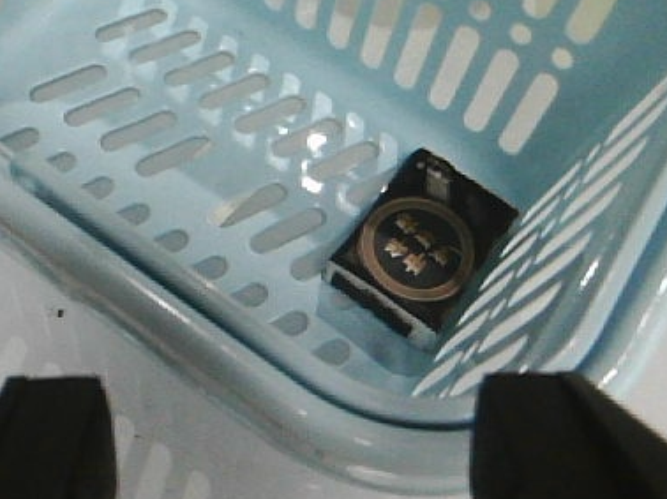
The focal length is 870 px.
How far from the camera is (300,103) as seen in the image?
16.85 inches

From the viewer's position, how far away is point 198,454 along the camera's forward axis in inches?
14.08

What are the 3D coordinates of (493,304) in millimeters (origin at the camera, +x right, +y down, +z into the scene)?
(57, 19, 318)

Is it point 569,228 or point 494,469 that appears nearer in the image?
point 494,469

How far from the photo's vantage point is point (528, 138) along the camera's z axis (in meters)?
0.39

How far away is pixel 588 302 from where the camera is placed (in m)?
0.20

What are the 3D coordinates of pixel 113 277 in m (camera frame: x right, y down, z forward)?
(-0.047, 0.006, 0.185)

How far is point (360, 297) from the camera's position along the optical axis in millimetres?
377

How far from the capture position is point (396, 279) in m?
0.36

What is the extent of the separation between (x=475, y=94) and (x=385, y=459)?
0.25 metres

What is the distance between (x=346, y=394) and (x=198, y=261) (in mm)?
214

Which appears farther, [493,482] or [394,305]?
[394,305]

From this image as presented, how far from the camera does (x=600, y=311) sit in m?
0.20

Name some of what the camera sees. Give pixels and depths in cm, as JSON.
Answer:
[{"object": "tissue", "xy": [420, 253], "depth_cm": 37.2}]

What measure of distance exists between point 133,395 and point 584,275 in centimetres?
21.6

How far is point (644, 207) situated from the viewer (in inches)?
8.44

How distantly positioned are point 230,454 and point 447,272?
4.61 inches

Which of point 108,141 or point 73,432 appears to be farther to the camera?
point 108,141
